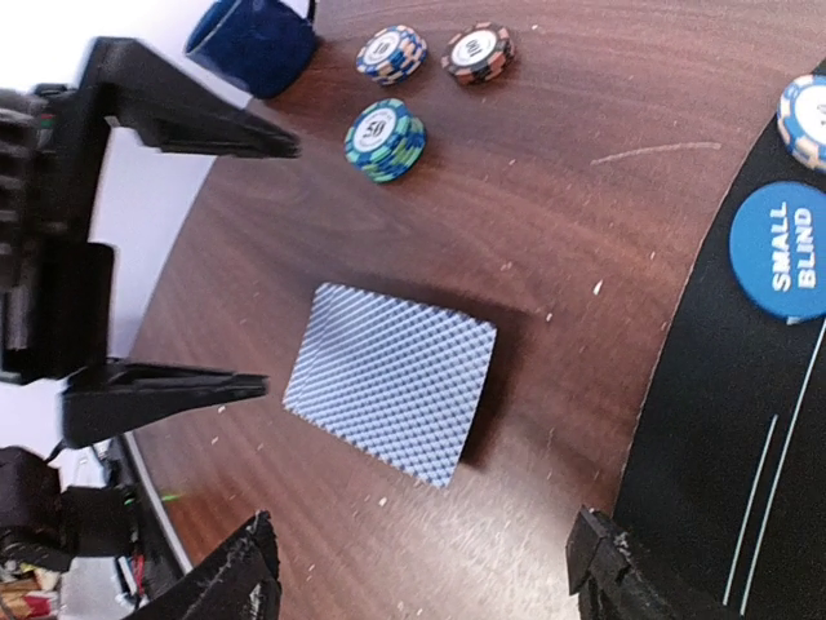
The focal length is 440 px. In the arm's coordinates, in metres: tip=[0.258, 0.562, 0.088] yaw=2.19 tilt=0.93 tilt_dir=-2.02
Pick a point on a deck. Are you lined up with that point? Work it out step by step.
Deck: pixel (390, 380)
Where the gripper would land if it went straight down: (528, 510)
Offset right in the picture ≈ -0.048 m
Offset up in the picture ≈ 0.053 m
Picture right, in the arm's axes = (cos(yaw), sin(yaw)) = (cos(2.19), sin(2.19)) = (-0.580, 0.814)
Picture up, in the arm's axes = (-sin(yaw), cos(yaw)) = (-0.814, -0.580)
Move = offset right × picture right + offset up × picture up = -0.048 × (-0.580, 0.814) + 0.053 × (-0.814, -0.580) = (-0.015, -0.070) m
New position = tip + move = (0.258, 0.562) + (-0.015, -0.070) = (0.243, 0.492) m
Distance to move = √((-0.015)² + (-0.070)²) = 0.072 m
Lined up (within 0.02 m)? 0.072 ≥ 0.02, so no
